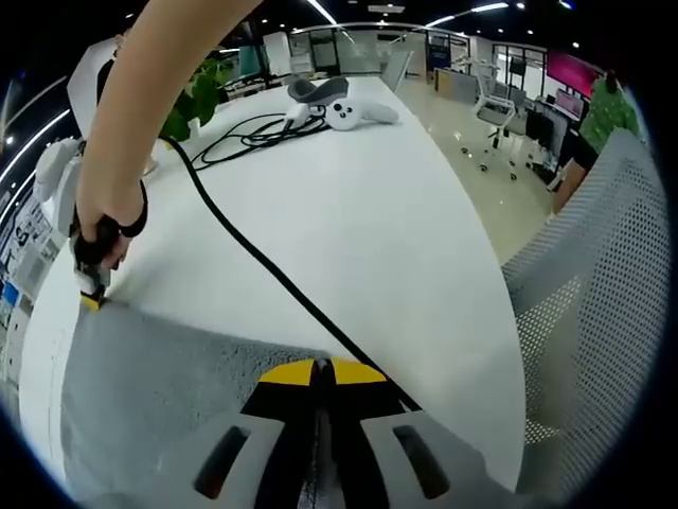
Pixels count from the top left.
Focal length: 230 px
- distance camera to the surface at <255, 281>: 16.9 centimeters
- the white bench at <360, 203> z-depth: 21.5 centimeters
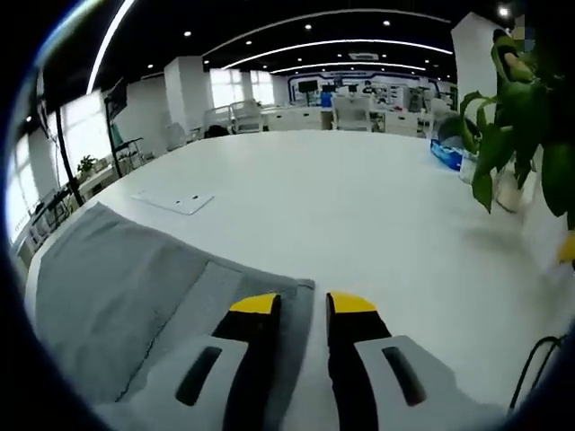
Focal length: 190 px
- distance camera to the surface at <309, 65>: 526.8 centimeters
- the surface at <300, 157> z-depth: 40.7 centimeters
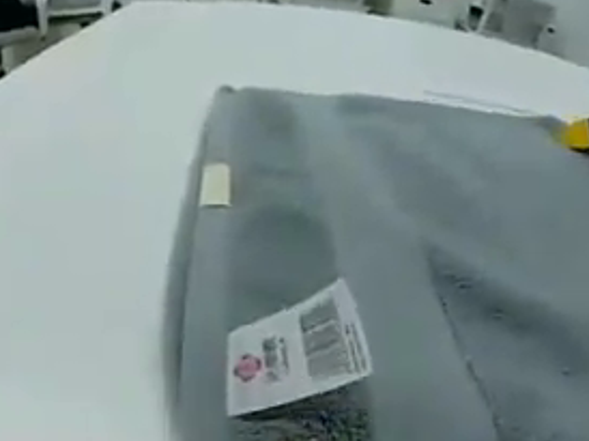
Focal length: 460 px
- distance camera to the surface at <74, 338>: 14.9 centimeters
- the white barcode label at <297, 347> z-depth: 13.4 centimeters
